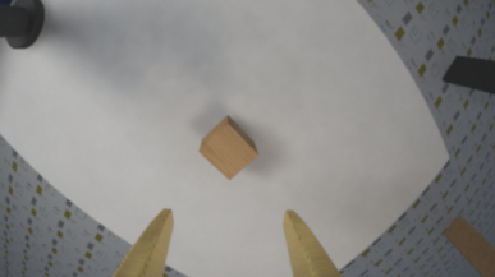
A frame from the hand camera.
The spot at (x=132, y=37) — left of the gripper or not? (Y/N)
Y.
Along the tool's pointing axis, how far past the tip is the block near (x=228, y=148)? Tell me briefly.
Estimated 11.7cm.
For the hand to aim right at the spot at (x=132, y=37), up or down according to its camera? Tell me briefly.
Direction: up.
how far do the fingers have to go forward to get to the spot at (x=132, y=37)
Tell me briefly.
Around 17.0cm forward.
